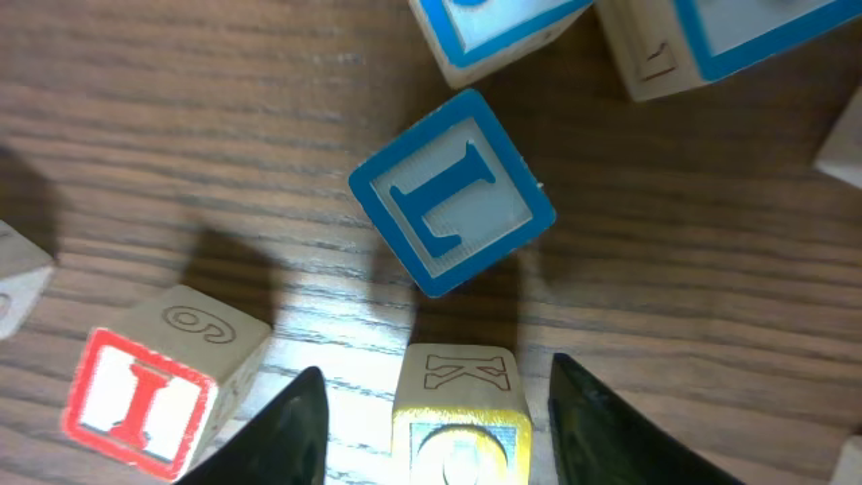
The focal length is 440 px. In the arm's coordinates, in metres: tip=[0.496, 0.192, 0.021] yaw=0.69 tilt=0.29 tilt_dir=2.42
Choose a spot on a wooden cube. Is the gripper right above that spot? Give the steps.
Wooden cube: at (462, 425)
Spot straight below the gripper: (425, 400)
Offset right in the image ≈ 0.007 m
Offset up in the image ≈ -0.004 m
Image right, in the arm's axes = (cos(yaw), sin(yaw)) = (cos(0.69), sin(0.69)) = (0.771, 0.637)
Image up, in the arm's axes = (-sin(yaw), cos(yaw)) = (-0.637, 0.771)
Move = offset right × image right + offset up × image up = 0.007 × (0.771, 0.637) + (-0.004) × (-0.637, 0.771) = (0.008, 0.001) m
New position = tip + move = (0.496, 0.192) + (0.008, 0.001) = (0.504, 0.193) m
Length of the move = √(0.008² + 0.001²) = 0.008 m
Lined up (within 0.02 m)? 0.008 < 0.02, so yes
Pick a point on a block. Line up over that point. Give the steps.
Block: at (447, 189)
Spot straight below the gripper: (425, 400)
Offset right in the image ≈ 0.004 m
Offset up in the image ≈ 0.046 m
Image right, in the arm's axes = (cos(yaw), sin(yaw)) = (cos(0.69), sin(0.69)) = (0.771, 0.637)
Image up, in the arm's axes = (-sin(yaw), cos(yaw)) = (-0.637, 0.771)
Move = offset right × image right + offset up × image up = 0.004 × (0.771, 0.637) + 0.046 × (-0.637, 0.771) = (-0.026, 0.038) m
New position = tip + move = (0.496, 0.192) + (-0.026, 0.038) = (0.470, 0.230) m
Length of the move = √((-0.026)² + 0.038²) = 0.046 m
Lined up before the move (within 0.02 m)? 0.046 ≥ 0.02, so no
